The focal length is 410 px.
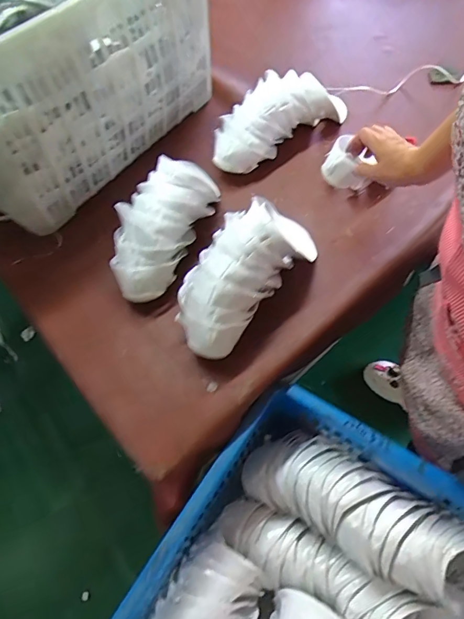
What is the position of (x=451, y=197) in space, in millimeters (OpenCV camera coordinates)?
(414, -212, 778)

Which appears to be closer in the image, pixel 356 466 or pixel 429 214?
pixel 356 466

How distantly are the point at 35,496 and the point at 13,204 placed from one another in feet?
3.283

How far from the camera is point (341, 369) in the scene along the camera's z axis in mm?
1376

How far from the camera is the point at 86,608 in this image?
1.106 metres

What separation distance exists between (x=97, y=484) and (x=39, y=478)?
0.186 meters

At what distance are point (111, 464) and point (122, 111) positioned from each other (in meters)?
1.133

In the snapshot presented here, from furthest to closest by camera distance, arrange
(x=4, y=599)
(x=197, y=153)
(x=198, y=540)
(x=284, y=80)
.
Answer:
(x=4, y=599) > (x=197, y=153) > (x=284, y=80) > (x=198, y=540)

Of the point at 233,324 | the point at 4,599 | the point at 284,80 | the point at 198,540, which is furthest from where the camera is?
the point at 4,599

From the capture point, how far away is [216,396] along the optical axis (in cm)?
62.1

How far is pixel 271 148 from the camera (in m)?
0.872

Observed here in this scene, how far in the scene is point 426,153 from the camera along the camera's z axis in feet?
1.863

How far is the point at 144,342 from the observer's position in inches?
27.15

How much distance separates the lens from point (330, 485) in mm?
648

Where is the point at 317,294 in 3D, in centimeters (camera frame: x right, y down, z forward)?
(14.2, -2.5, 68.8)

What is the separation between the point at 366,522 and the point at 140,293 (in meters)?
0.499

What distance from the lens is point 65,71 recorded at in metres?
0.670

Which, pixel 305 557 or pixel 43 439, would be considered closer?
pixel 305 557

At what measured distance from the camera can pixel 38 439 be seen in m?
1.351

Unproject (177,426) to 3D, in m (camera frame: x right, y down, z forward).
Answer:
(-0.080, 0.170, 0.598)

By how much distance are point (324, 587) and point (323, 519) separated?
11.2 cm

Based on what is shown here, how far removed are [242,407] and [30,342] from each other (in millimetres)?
1139

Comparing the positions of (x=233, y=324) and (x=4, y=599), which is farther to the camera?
(x=4, y=599)
